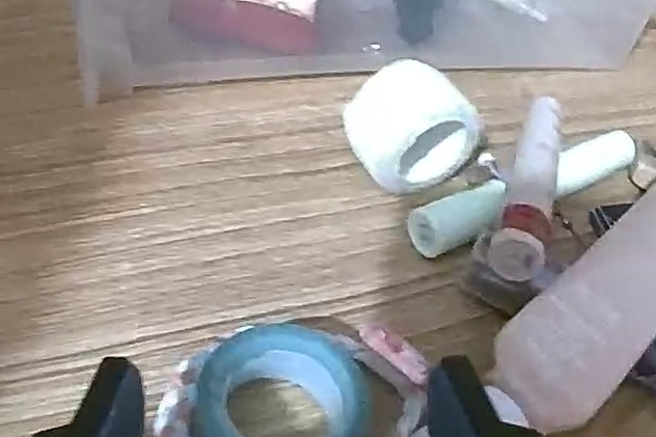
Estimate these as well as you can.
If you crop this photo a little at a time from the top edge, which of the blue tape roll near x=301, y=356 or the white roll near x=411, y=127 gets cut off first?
the white roll
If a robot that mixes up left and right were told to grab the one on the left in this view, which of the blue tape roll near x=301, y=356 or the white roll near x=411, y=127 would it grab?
the white roll
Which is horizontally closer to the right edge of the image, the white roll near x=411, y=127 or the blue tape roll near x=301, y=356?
the white roll
